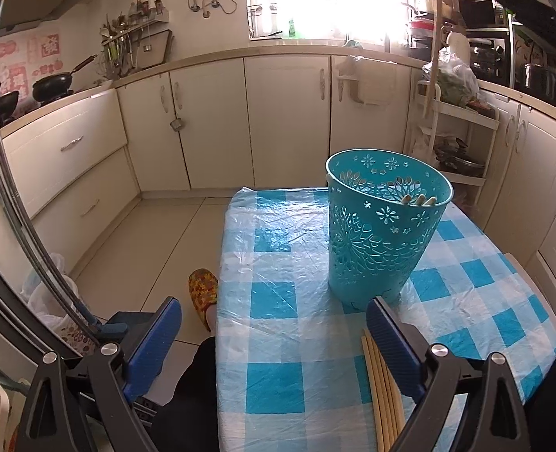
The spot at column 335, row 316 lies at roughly 0.262 meters from the camera.
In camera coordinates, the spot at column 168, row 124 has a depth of 1.041 meters.
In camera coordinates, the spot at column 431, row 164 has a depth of 0.810 meters.
